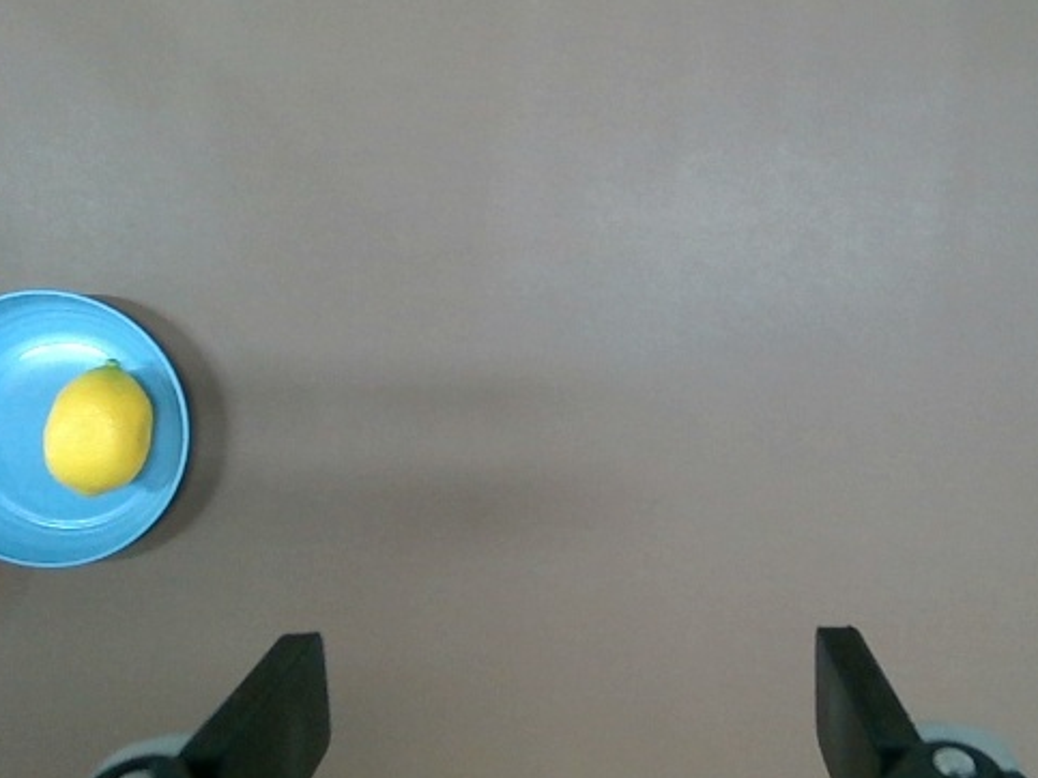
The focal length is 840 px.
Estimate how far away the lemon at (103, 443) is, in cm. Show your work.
Physical size ~ 7.8 cm
Edges: (72, 381), (124, 485)
Size in pixels = sqrt((124 - 72)**2 + (485 - 381)**2) = 116 px
Depth = focal length * physical size / size in pixels = 840 * 7.8 / 116 = 56.5 cm
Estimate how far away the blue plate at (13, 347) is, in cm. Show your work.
Physical size ~ 19.7 cm
Edges: (62, 293), (62, 566)
Size in pixels = 566 - 293 = 273 px
Depth = focal length * physical size / size in pixels = 840 * 19.7 / 273 = 60.6 cm
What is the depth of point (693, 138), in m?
0.612
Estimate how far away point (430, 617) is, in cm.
62.6
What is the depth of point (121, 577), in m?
0.619
